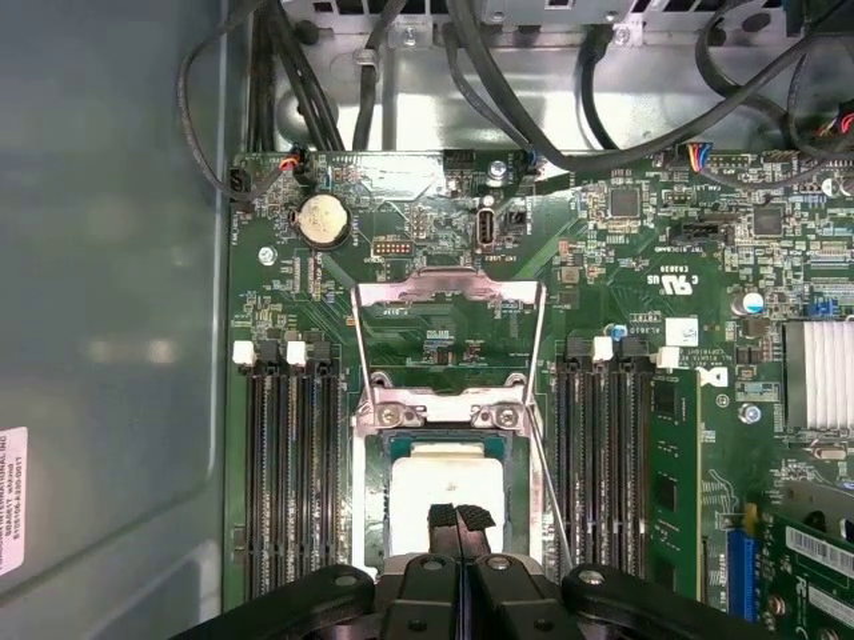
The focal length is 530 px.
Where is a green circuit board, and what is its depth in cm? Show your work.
Location: (647, 252)
Endpoints: (229, 379), (784, 380)
Size in pixels = sqrt((784 - 229)^2 + (380 - 379)^2) = 555 px
True size: about 22.3 cm
Depth = focal length * true size / size in pixels = 530 * 22.3 / 555 = 21.3 cm
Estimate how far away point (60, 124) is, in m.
0.13
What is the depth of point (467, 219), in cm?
21.7
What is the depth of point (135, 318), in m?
0.16
